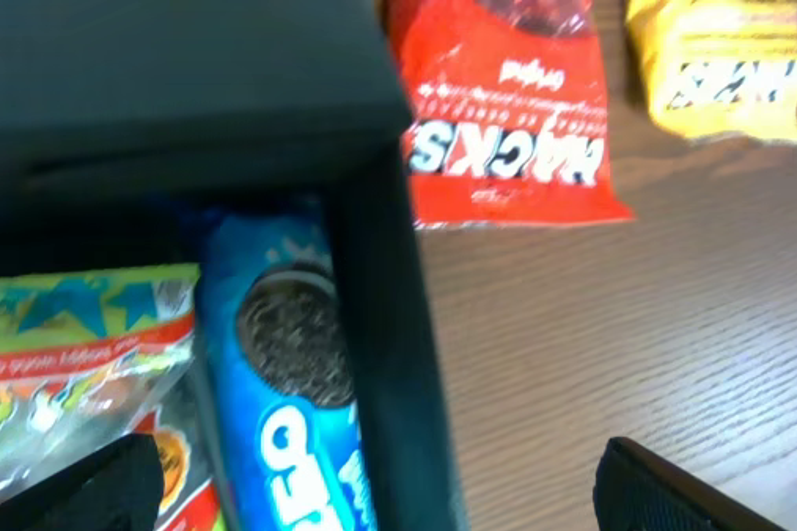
Prompt: Compute the distance along the gripper's forward axis from the finger tips to the blue Oreo pack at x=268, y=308. Give it in cm. Digits only.
Response: 5.5

Prompt: In the wrist view, how should the gripper be shifted to sit in line with the blue Oreo pack, in cm? Digits only. Count left and down as positive.
Response: [2.9, -0.3]

Prompt: From the hand camera, give the yellow packet's vertical offset from the gripper centerline. Give it in cm. Digits only. Positive means down.
Response: -6.8

Prompt: What is the projected distance from the fingertips to the yellow packet along the approach direction, in cm? Digits only.
Response: 18.6

Prompt: Could you work out how far sideways the hand has to go to line up with the yellow packet, in cm? Digits only. Count left as positive.
Response: -15.8

